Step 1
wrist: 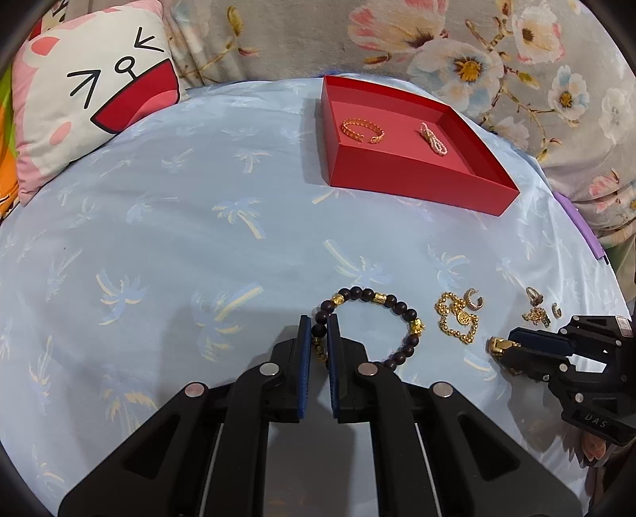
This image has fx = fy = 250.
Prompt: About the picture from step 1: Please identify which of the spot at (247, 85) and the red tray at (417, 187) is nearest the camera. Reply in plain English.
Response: The red tray at (417, 187) is nearer.

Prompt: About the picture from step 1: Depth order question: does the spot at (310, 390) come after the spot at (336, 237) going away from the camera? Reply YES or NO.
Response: NO

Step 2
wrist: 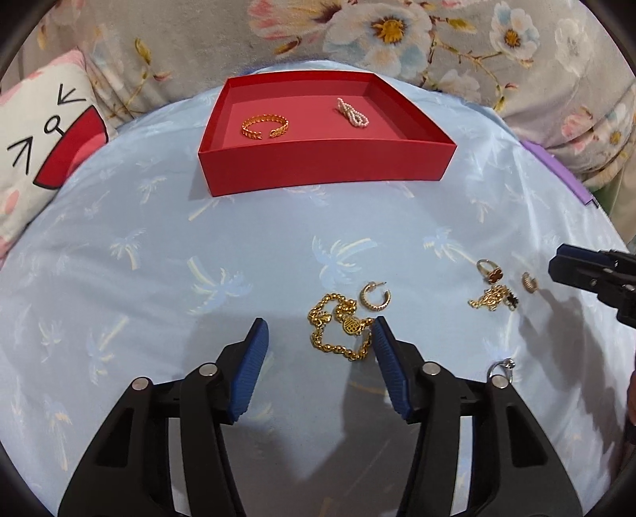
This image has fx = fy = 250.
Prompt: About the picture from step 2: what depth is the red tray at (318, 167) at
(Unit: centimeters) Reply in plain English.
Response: The depth is 20.1 centimetres.

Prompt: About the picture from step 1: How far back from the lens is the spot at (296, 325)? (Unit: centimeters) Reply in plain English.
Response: 13.5 centimetres from the camera.

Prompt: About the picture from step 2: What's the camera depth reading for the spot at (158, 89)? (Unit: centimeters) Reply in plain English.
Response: Around 33.2 centimetres.

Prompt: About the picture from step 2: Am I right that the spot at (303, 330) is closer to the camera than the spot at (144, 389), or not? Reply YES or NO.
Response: NO

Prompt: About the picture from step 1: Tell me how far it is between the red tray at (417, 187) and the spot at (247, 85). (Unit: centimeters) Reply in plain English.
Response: 38.1 centimetres or so.

